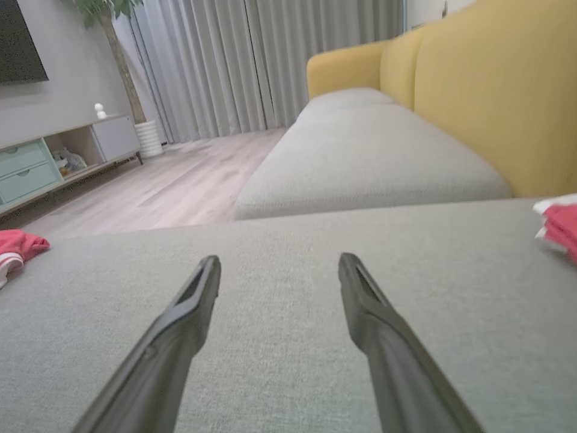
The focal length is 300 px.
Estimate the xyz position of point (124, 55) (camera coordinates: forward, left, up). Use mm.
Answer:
(3134, 1732, 1701)

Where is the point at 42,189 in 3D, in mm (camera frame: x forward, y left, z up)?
(1937, 1679, 187)

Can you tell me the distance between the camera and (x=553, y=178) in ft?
1.643

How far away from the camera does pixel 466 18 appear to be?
88.0 centimetres

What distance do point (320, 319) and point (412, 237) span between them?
0.155 meters

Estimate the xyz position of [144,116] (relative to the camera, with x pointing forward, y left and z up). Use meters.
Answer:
(3.263, 1.584, 1.093)

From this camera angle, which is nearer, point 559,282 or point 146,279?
point 559,282

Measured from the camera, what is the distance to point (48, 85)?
7.829ft

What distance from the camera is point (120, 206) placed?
1875mm

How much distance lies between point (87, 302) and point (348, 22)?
3.661 metres

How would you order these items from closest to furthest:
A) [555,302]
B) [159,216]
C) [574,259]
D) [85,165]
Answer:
[555,302] → [574,259] → [159,216] → [85,165]

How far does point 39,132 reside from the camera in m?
2.280

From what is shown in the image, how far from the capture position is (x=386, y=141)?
30.51 inches

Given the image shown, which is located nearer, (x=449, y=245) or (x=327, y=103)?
(x=449, y=245)

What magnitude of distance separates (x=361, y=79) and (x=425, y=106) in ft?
4.944

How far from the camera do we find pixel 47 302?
305 mm

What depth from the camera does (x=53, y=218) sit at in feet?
6.106

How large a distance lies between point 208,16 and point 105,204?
8.368ft

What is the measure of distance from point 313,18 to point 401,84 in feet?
6.975

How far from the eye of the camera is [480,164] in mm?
607

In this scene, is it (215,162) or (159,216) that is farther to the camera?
(215,162)

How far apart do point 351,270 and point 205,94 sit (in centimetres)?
401.5

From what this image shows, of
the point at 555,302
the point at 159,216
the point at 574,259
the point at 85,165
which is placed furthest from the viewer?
the point at 85,165
